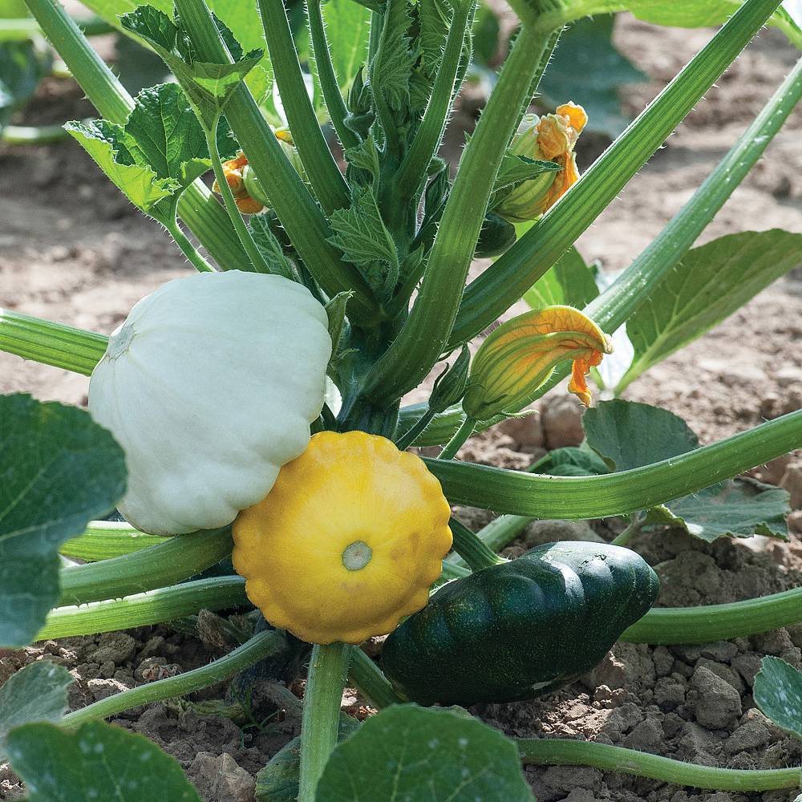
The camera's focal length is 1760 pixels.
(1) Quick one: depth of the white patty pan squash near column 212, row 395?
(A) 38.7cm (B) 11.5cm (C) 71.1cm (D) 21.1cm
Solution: (C) 71.1cm
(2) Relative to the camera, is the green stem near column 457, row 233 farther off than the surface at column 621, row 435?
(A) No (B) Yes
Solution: (A) No
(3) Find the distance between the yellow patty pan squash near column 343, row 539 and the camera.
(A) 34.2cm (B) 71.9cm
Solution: (B) 71.9cm
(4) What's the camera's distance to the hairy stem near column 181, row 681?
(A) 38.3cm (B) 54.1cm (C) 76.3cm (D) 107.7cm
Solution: (C) 76.3cm
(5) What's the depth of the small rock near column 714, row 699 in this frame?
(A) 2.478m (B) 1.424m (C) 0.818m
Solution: (C) 0.818m
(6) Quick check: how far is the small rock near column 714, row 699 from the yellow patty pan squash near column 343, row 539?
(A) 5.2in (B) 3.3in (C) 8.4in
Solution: (C) 8.4in
